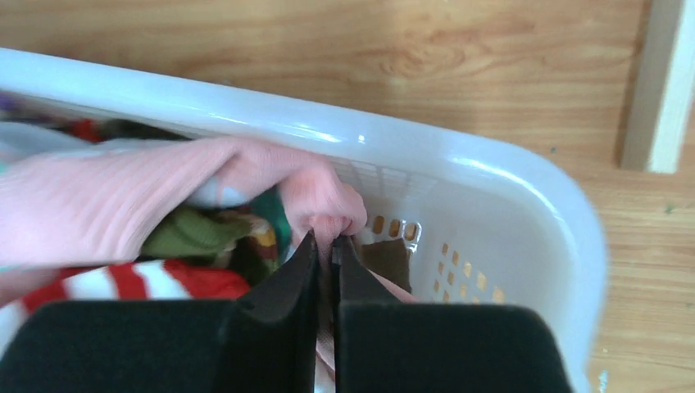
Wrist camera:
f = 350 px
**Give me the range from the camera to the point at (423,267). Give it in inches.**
8.1 inches

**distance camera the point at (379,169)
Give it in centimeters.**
11.9 centimeters

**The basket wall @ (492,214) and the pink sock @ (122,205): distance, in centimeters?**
12.8 centimeters

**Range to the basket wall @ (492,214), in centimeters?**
12.4 centimeters

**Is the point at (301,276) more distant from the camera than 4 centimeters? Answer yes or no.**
yes

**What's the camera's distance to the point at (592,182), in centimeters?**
19.0 centimeters

